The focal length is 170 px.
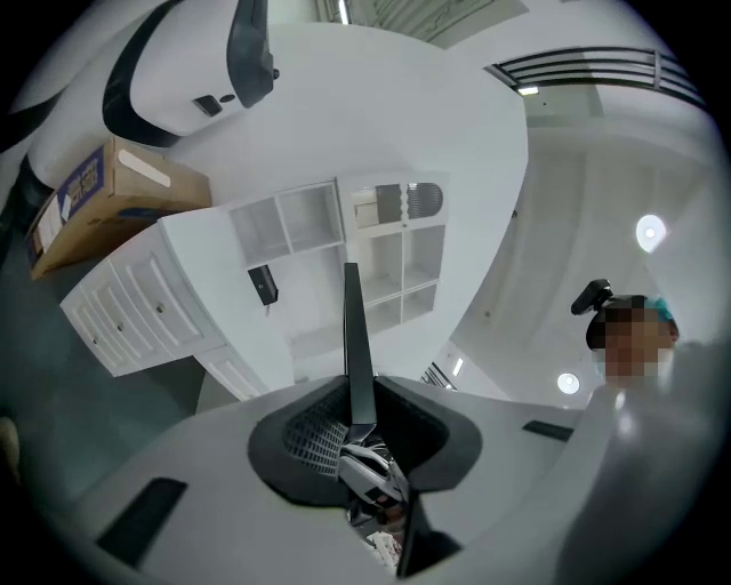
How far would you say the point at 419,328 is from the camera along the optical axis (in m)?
1.70

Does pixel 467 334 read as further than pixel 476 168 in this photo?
Yes

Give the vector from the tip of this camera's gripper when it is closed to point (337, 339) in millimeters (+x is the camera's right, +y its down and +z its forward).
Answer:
(-199, 281, 1084)

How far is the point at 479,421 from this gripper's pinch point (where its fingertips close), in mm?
72

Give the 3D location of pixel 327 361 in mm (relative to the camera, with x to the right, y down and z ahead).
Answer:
(-321, 595, 1417)

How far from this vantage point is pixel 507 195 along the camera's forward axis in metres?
1.34

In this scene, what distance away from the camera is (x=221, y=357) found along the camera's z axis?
44.6 cm

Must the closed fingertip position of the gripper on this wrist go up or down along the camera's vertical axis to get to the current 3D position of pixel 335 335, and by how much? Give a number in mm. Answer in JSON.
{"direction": "down", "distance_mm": 255}

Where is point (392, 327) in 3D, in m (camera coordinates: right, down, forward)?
(0.200, 0.246, 1.211)

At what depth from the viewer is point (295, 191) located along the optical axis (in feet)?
2.00

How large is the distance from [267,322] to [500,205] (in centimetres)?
222.1

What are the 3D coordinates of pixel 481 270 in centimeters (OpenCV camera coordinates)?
(129.6, -25.3, 168.9)

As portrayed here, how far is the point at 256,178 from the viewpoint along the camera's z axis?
2.262ft

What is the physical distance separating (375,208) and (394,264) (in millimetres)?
397

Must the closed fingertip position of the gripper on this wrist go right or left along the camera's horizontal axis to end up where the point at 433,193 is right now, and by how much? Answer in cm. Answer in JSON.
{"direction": "right", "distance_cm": 36.4}

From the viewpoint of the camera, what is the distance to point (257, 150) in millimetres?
624

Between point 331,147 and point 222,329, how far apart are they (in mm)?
975

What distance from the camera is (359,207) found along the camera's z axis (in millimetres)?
752

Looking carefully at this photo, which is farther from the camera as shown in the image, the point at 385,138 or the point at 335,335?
the point at 335,335

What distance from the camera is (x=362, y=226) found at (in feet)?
2.62

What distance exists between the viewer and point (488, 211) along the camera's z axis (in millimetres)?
1324

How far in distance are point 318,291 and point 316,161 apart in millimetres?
775

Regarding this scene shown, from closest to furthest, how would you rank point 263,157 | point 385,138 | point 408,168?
point 263,157 → point 385,138 → point 408,168

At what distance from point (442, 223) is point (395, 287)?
492mm

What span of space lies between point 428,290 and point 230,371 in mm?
1247

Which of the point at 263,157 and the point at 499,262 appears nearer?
the point at 263,157

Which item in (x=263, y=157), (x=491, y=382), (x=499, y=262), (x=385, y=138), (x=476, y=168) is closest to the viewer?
(x=263, y=157)
